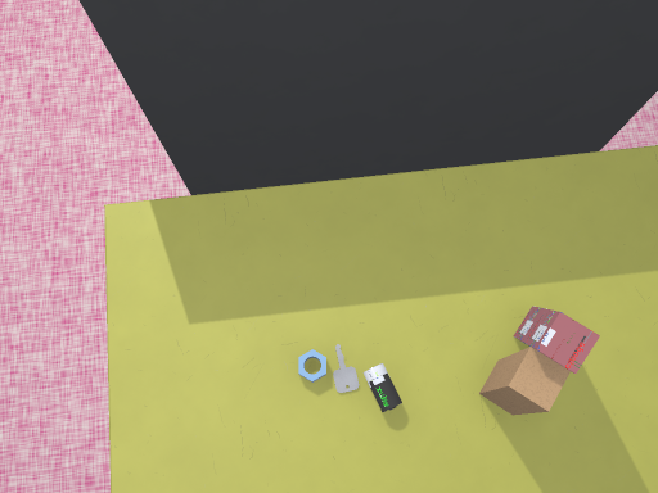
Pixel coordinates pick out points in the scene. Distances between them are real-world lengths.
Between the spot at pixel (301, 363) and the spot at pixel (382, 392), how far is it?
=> ~9.8 centimeters
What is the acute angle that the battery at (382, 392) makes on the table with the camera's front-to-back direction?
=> ~26°
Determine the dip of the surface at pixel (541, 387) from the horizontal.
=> ~0°
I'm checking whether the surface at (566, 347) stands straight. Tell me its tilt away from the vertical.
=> ~75°
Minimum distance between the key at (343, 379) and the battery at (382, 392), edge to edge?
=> ~0.9 centimeters
